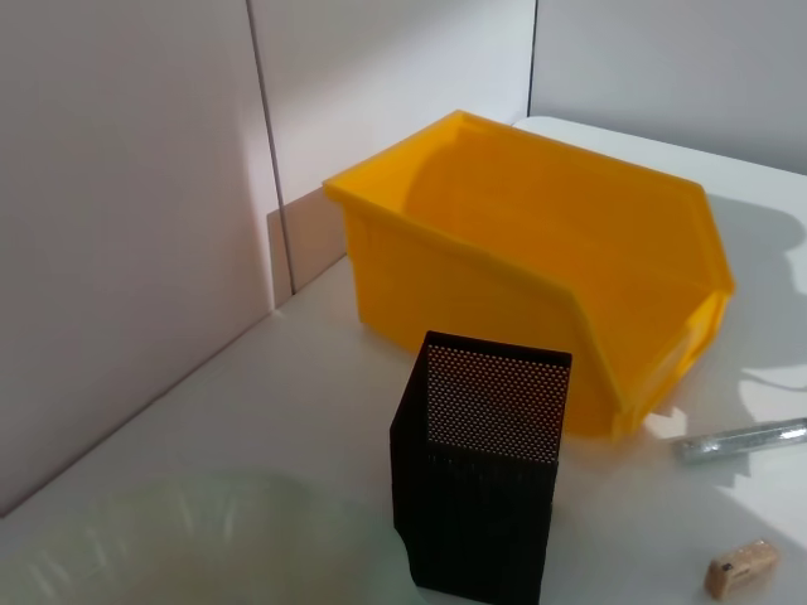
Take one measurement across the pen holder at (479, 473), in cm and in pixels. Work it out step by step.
Physical size ≈ 7.1 cm
Edge pixels: (390, 458), (554, 481)
Size in the image = √((554 - 390)² + (481 - 458)²) = 166 px
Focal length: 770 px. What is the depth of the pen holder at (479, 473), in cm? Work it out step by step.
Depth = focal length · physical size / size in the image = 770 · 7.1 / 166 = 32.9 cm
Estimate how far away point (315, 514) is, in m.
0.366
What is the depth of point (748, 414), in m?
0.474
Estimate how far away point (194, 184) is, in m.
0.466
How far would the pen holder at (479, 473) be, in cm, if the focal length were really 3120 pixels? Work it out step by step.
Depth = focal length · physical size / size in the image = 3120 · 7.1 / 166 = 133.4 cm
